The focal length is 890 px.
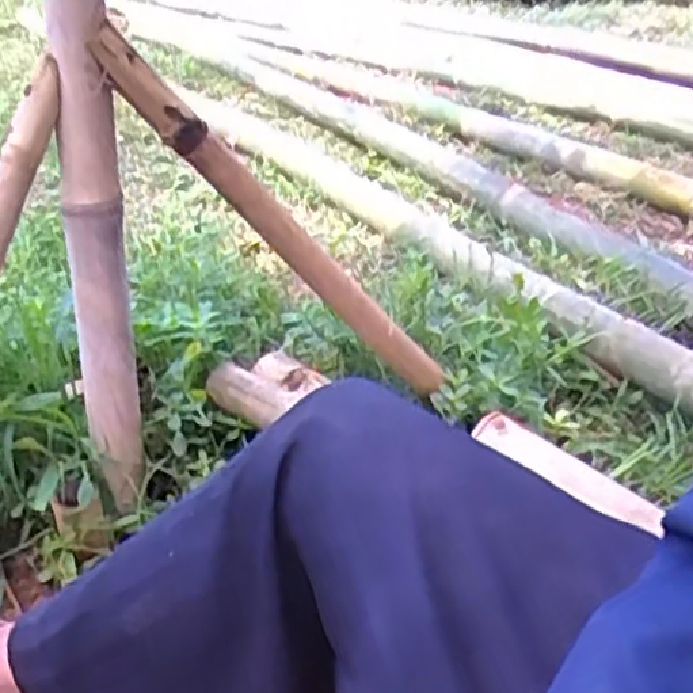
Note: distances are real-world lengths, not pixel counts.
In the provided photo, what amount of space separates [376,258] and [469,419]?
0.490 m

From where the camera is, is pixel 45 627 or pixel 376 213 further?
pixel 376 213

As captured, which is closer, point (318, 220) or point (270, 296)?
point (270, 296)

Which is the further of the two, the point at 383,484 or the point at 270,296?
the point at 270,296

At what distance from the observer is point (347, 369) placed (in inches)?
44.21

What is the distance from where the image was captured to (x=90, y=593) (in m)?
0.648

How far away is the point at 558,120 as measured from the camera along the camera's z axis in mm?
2083

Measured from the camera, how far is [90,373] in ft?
2.967

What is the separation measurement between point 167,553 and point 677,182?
1.389 meters

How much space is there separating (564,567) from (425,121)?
1.674 metres

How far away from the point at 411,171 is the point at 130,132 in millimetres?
621

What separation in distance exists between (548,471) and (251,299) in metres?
0.471

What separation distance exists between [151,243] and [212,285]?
0.312 metres

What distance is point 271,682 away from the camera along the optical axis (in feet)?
2.045

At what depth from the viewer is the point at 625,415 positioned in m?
1.168

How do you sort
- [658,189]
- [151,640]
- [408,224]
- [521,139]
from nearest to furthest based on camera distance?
1. [151,640]
2. [408,224]
3. [658,189]
4. [521,139]

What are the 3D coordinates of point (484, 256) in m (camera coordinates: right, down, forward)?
(0.211, -0.138, 1.372)

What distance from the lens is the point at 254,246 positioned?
1482mm

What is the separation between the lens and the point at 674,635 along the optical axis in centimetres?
34.5

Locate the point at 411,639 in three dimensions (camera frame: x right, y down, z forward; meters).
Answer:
(0.035, 0.157, 0.482)

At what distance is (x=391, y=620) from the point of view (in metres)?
0.488

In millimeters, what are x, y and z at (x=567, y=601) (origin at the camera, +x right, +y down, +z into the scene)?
(115, 133, 473)

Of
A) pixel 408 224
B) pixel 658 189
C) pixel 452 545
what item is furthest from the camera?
pixel 658 189
